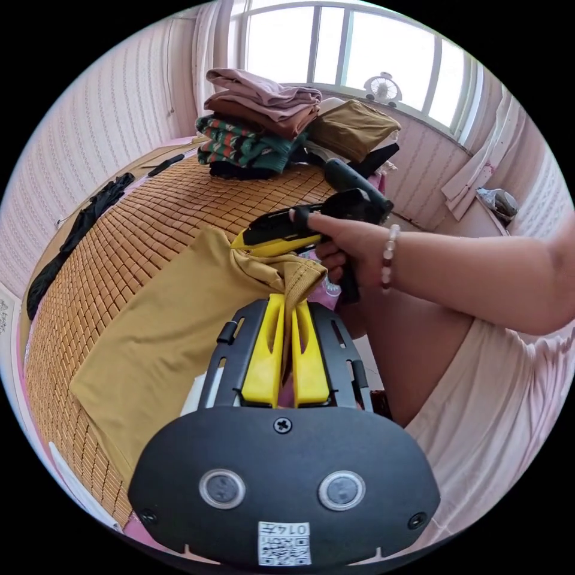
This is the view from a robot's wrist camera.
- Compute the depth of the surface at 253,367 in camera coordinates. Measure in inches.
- 2.8 in
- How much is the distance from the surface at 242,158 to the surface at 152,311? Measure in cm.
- 50.9 cm
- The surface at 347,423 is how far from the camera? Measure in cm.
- 4.4 cm
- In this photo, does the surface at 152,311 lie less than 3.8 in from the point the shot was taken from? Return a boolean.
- false
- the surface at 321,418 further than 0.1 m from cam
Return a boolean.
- false
